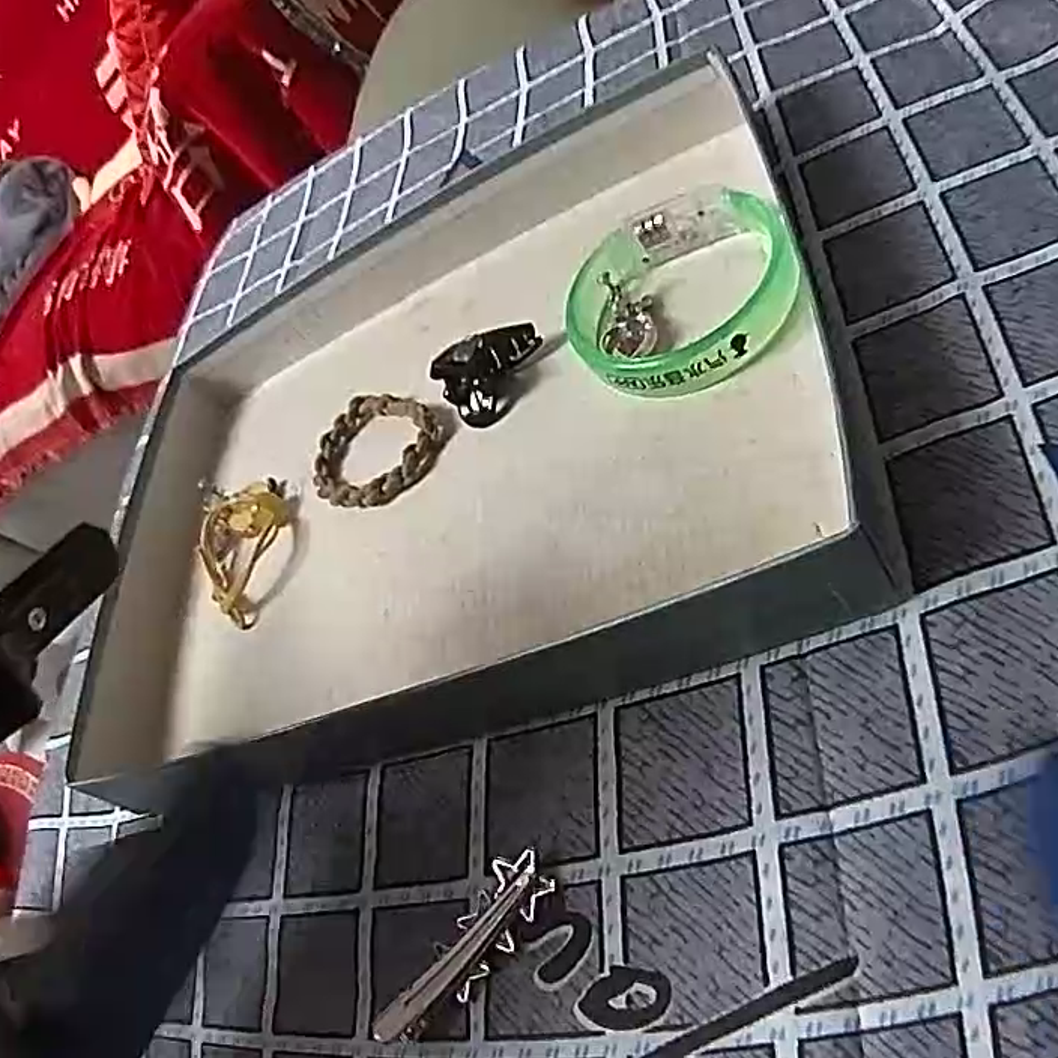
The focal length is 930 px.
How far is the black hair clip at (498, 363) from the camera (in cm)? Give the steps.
Actual span ≈ 3.7 cm
Opposite edges: (450, 402), (538, 332)
Span in the image = √((538 − 450)² + (402 − 332)²) = 112 px
Depth = focal length × actual span ÷ span in the image = 930 × 3.7 ÷ 112 = 30.7 cm
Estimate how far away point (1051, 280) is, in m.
0.223
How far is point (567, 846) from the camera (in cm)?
21.0
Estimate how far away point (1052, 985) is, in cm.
14.2
